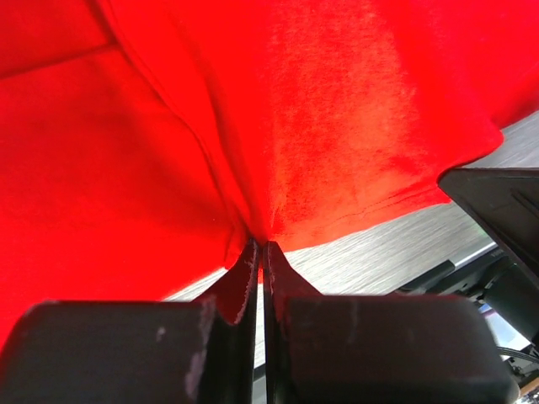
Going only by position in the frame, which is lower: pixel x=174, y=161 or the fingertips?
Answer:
In the frame, the fingertips appear lower than pixel x=174, y=161.
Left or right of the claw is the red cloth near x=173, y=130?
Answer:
Left, no doubt.
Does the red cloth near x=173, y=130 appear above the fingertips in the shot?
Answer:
Yes.
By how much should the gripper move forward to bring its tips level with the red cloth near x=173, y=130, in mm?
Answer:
About 11 millimetres, forward only.
